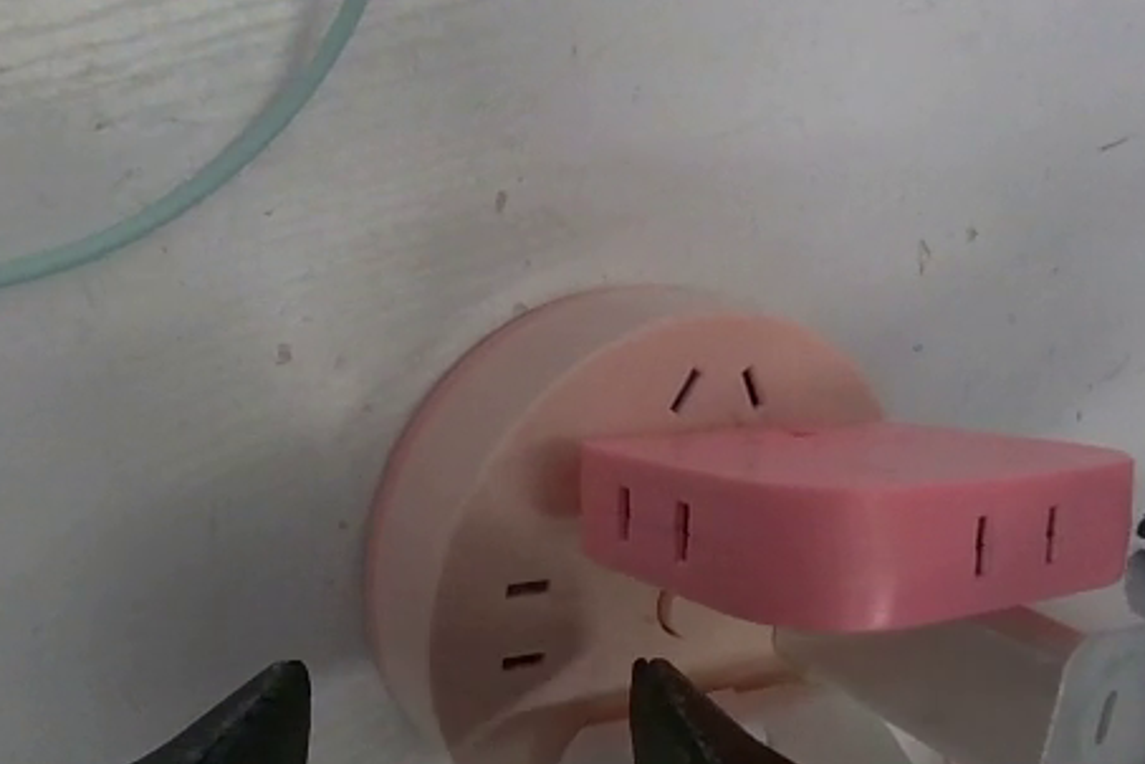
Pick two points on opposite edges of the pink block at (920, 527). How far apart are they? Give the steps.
Physical size: about 7.6 cm
Edge pixels: (582, 527), (1131, 527)
Size in the image = 1131 - 582 = 549 px
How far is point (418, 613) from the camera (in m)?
0.16
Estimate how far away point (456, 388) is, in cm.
16.6
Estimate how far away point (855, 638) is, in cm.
16.6
